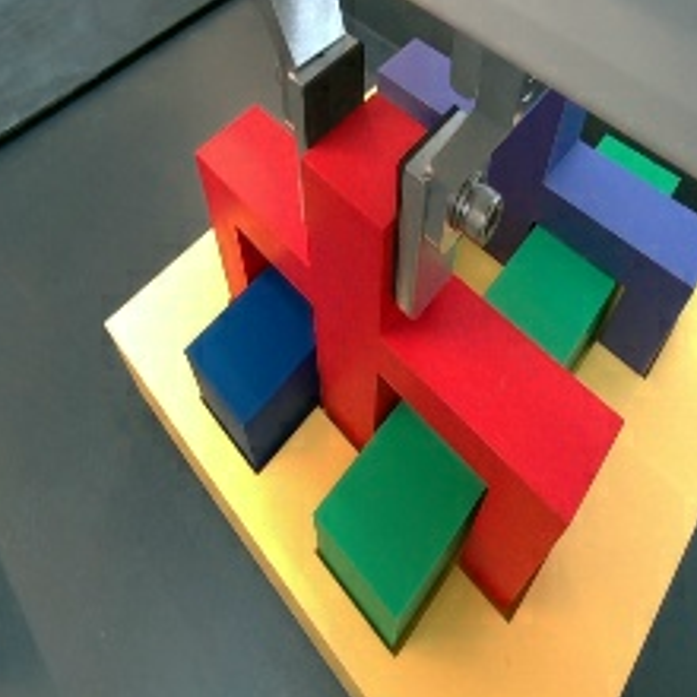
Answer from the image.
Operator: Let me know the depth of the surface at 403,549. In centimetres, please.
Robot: 15.5 centimetres
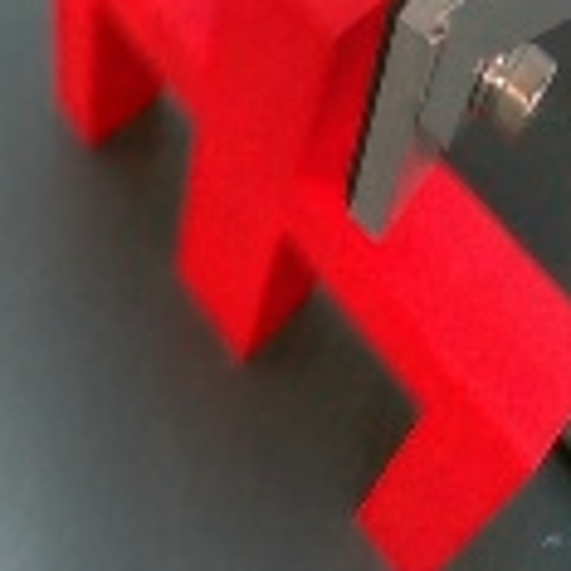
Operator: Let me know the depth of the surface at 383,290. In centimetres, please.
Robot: 16.3 centimetres
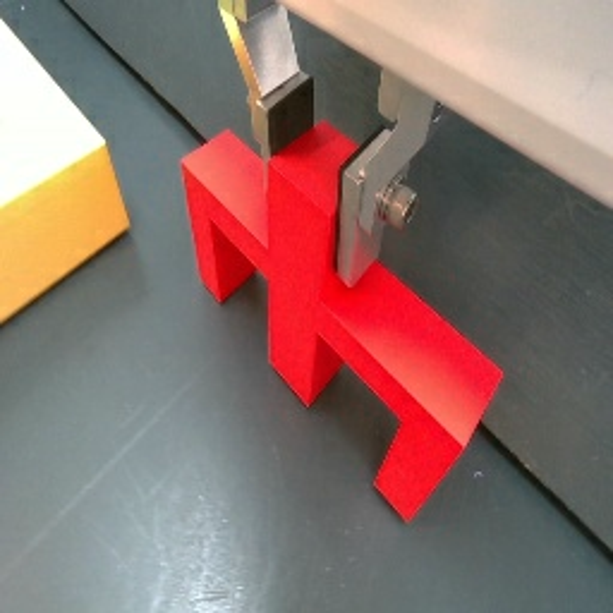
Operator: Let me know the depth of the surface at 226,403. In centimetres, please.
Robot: 20.2 centimetres
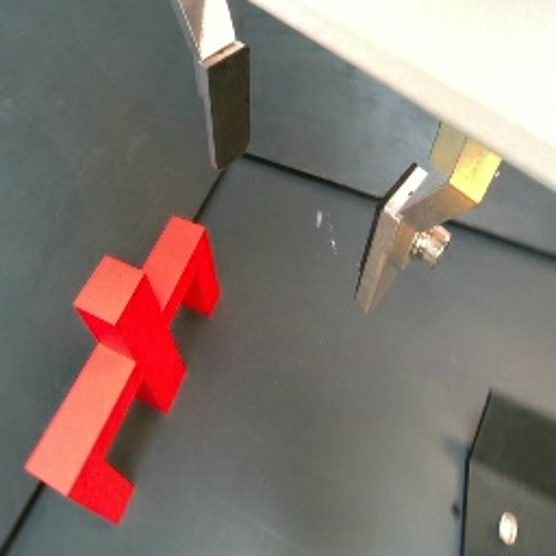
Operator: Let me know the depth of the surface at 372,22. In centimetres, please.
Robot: 6.8 centimetres
